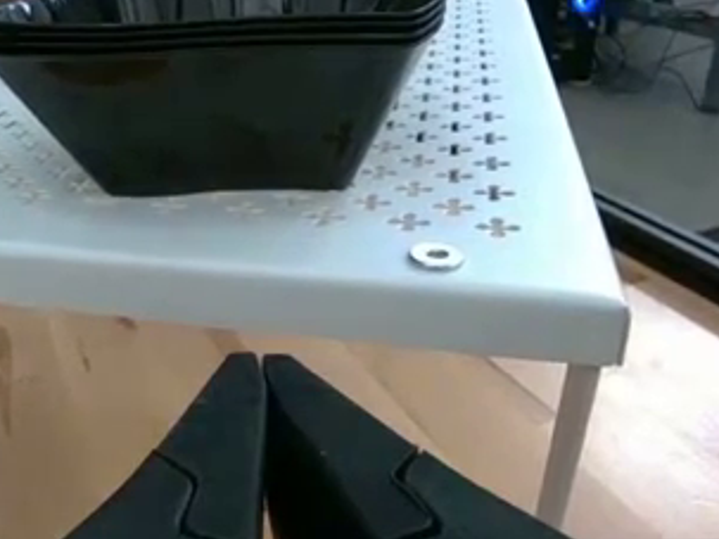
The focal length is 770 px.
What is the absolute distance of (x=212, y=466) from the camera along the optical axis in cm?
7.0

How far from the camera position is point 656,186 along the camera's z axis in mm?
2778

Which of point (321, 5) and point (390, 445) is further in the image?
point (321, 5)

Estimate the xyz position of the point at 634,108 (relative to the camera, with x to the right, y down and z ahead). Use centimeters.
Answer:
(111.4, -67.3, 348.1)

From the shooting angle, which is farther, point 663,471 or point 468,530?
point 663,471

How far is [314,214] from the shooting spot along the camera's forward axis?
15.5 centimetres

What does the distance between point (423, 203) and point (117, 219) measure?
6.2 cm

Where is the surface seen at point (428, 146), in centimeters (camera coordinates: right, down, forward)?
(1.5, -2.9, 18.9)

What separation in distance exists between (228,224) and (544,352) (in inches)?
2.44

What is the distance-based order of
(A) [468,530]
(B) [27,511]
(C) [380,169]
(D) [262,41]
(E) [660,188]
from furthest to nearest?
(E) [660,188], (B) [27,511], (C) [380,169], (D) [262,41], (A) [468,530]

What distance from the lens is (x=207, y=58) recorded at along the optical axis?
13.3 centimetres

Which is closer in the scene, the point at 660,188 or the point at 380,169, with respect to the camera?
the point at 380,169

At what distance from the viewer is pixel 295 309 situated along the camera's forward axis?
5.38 inches

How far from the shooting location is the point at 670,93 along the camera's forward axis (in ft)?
11.95

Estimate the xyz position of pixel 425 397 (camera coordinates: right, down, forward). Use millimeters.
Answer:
(27, 56, 349)

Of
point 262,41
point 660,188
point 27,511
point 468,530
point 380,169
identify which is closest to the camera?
point 468,530

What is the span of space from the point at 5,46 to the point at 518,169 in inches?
4.31

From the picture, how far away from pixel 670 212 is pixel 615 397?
2.40 m

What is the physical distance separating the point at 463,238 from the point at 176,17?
113 millimetres

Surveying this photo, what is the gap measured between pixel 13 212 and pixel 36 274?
2.1 cm

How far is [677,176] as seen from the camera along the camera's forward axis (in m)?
2.84

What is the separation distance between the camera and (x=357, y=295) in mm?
134

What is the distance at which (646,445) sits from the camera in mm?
334
